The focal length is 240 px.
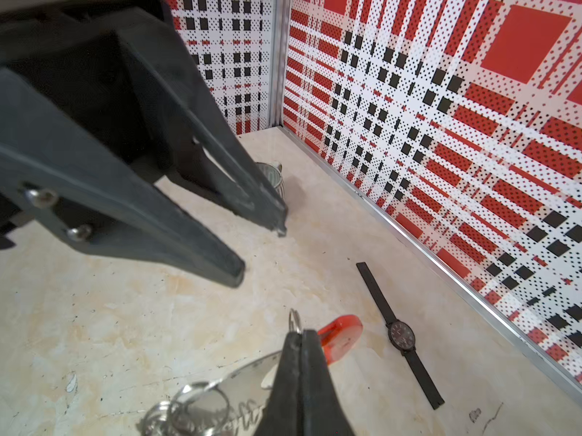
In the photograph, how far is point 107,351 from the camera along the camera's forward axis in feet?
1.069

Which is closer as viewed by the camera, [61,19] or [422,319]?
[61,19]

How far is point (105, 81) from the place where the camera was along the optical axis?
0.090 m

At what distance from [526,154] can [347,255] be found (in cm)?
31.5

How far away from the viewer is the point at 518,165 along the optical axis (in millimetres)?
361

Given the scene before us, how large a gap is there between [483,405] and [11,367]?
0.601m

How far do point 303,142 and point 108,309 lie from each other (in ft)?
2.023

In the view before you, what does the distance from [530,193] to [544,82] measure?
0.489 ft

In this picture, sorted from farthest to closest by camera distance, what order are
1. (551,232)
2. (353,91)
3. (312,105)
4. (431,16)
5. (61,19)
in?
1. (312,105)
2. (353,91)
3. (431,16)
4. (551,232)
5. (61,19)

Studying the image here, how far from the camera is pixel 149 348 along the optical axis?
13.09 inches

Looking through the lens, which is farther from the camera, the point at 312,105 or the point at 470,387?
the point at 312,105

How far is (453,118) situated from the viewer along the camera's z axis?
1.349 feet

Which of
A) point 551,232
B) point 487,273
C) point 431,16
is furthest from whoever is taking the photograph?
point 487,273

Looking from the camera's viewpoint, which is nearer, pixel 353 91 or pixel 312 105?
pixel 353 91

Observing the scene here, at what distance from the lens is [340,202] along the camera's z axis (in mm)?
569

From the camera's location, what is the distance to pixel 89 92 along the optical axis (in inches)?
3.44

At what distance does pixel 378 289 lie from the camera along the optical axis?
16.84 inches

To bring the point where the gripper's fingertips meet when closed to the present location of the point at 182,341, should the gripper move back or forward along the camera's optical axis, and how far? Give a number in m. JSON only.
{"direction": "forward", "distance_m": 0.246}

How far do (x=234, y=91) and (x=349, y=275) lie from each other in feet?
1.887

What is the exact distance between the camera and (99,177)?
0.068m

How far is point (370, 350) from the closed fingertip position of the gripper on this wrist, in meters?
0.319

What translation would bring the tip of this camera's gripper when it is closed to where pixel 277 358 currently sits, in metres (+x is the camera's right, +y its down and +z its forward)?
(-0.010, 0.028, 0.049)

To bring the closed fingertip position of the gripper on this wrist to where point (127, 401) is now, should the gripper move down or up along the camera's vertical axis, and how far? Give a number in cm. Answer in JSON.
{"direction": "down", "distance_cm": 15.1}

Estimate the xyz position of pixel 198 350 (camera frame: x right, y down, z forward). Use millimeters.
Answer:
(-123, 166, 336)

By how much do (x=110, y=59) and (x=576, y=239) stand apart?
0.546 m

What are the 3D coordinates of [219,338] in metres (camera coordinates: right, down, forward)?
(-0.099, 0.158, 0.349)

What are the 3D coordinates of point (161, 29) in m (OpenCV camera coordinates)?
(-0.049, -0.066, 0.093)
